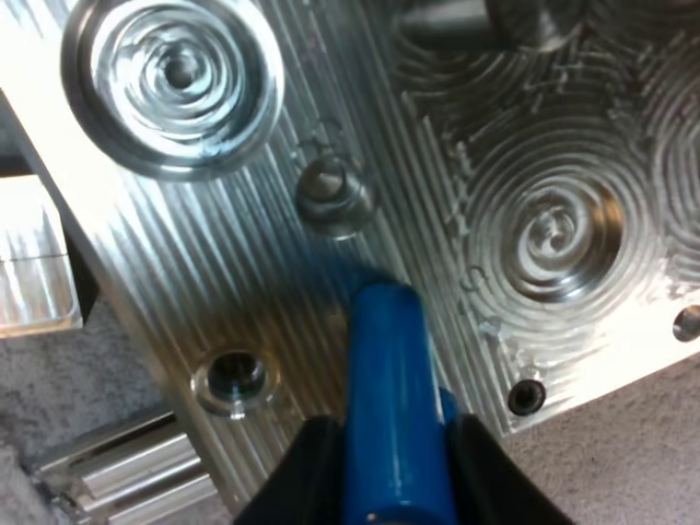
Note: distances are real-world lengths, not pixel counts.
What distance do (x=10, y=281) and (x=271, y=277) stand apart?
0.218 ft

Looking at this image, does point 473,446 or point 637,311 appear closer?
point 473,446

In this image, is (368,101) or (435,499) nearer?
(435,499)

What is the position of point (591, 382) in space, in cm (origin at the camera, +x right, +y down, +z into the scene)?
(6.1, 2.8, 17.5)

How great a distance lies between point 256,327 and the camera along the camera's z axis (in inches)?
5.83

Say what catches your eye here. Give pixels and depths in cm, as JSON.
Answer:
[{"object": "blue cylinder", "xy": [393, 395], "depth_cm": 10.5}]

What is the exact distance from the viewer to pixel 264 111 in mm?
134

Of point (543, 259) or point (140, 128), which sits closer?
point (140, 128)

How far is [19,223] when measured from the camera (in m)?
0.157

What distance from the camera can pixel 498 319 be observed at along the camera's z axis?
16.1 centimetres

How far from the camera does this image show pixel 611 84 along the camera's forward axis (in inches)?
5.83

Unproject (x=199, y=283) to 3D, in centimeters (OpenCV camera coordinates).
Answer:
(-3.4, 0.2, 14.2)

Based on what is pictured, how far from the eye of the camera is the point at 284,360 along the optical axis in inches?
5.99

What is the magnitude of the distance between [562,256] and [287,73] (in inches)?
3.06

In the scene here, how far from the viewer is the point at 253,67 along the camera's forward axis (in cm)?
13.1

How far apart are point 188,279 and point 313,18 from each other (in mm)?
59

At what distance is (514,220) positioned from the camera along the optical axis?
154mm

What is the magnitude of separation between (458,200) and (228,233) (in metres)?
0.051
